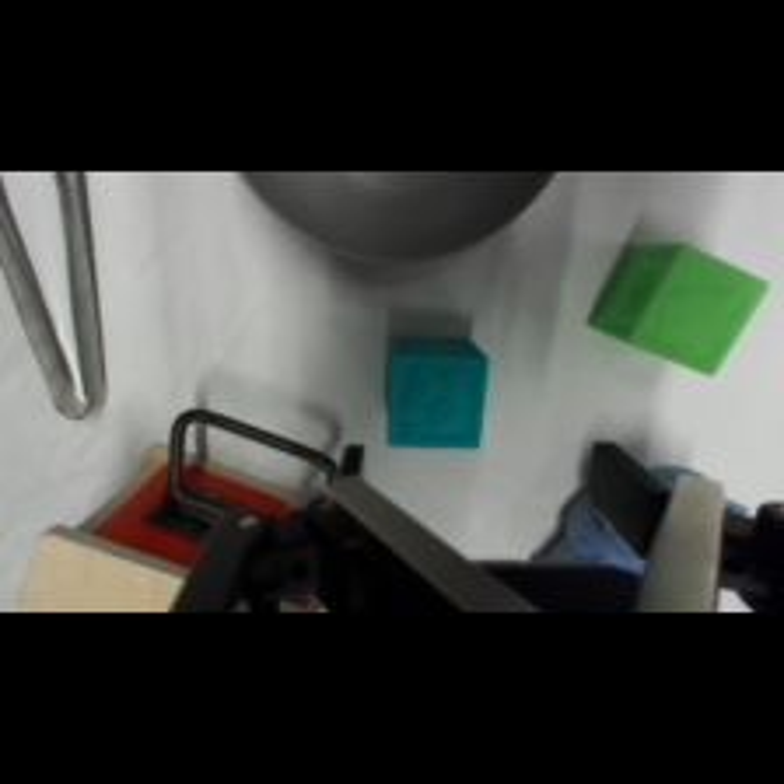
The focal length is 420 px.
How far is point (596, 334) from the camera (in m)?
0.28
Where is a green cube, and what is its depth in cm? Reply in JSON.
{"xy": [687, 306], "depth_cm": 23.1}
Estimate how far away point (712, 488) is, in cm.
10.5
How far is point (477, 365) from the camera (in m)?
0.24
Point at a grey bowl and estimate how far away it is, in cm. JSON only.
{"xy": [372, 215], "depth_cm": 24.1}
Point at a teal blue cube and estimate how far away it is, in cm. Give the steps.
Pixel: (435, 390)
Opposite edges: (390, 395), (484, 395)
Apparent size = 484 − 390 = 94 px
Actual size ≈ 5.4 cm
Distance = focal length × actual size / apparent size = 420 × 5.4 / 94 = 24.1 cm
